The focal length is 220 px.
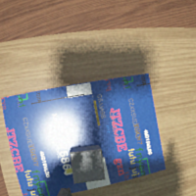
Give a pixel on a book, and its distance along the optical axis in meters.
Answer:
(82, 124), 0.263 meters

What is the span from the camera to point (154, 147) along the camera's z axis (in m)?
0.270

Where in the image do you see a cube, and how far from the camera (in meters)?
[87, 163], 0.226 meters

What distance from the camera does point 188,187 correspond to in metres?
0.284

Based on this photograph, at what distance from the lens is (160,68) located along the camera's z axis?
292 mm

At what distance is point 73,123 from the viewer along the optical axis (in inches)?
10.30

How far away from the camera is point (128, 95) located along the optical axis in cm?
27.1
